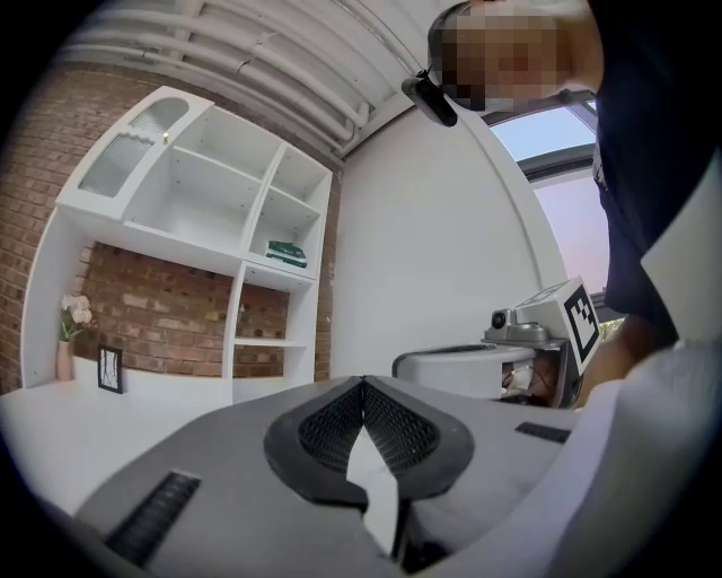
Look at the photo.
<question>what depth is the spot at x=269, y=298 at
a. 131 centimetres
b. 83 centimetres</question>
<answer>b</answer>
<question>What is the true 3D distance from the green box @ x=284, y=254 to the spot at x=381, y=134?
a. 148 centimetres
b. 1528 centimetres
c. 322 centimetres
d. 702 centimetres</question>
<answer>a</answer>
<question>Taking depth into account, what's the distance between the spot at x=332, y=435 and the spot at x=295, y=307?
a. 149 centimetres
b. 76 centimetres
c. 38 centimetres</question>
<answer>b</answer>
